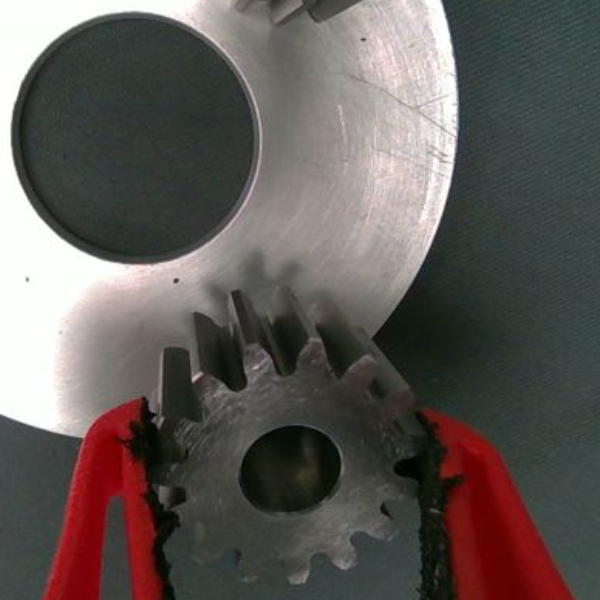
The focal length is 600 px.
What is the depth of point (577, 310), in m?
0.149
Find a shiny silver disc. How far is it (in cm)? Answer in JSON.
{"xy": [365, 198], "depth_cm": 13.0}
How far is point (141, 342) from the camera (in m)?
0.132
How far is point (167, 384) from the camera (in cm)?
9.0
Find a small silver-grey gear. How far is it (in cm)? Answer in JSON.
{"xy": [280, 467], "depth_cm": 9.3}
